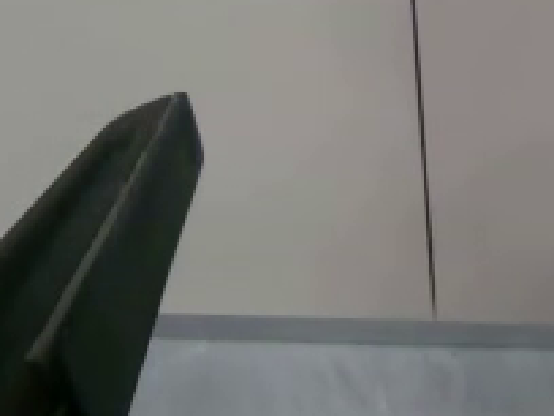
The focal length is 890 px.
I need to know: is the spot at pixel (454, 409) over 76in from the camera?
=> no
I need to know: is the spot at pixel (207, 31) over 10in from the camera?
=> yes
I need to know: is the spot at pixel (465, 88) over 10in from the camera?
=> yes
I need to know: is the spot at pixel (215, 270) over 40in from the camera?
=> no
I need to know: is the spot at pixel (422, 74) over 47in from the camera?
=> no
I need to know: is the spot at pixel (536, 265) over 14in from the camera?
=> yes
